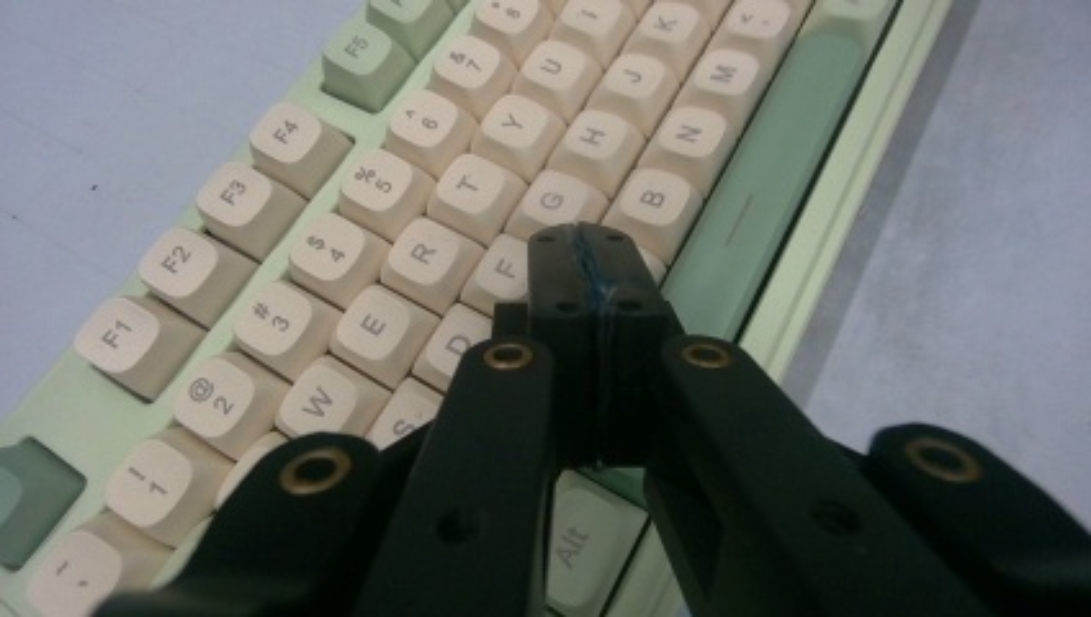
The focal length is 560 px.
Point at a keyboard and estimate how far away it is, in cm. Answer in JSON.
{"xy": [387, 194], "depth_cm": 12.4}
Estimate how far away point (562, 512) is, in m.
0.10
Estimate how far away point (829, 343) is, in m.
0.13
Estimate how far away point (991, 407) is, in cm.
12.0
